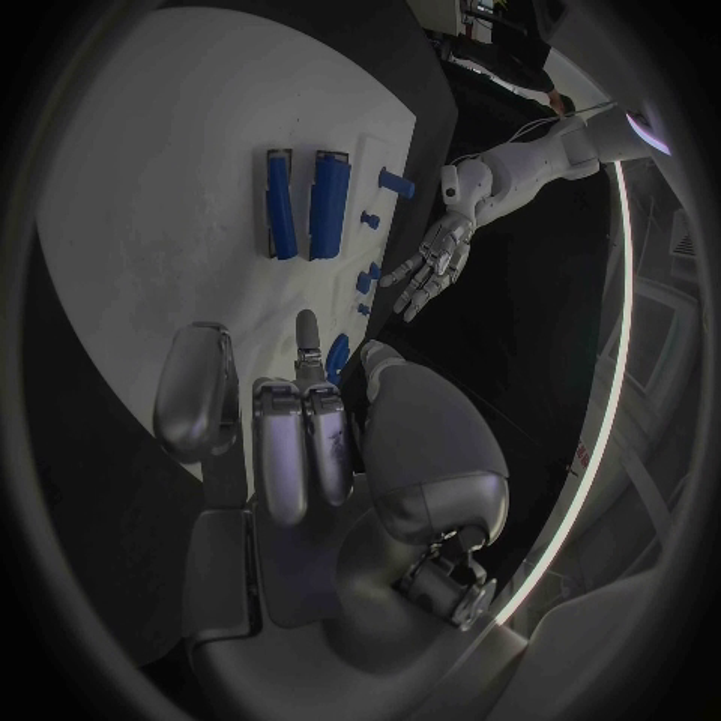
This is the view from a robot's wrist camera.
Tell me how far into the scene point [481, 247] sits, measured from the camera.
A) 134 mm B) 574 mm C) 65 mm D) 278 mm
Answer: B
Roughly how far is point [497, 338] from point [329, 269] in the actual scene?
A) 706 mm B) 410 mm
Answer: A
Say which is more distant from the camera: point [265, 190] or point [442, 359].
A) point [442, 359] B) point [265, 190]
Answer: A
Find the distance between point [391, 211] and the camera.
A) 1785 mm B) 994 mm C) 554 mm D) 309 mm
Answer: D
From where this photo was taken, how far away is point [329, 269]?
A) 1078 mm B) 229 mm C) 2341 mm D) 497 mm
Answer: B
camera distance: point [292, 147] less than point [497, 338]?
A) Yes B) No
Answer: A
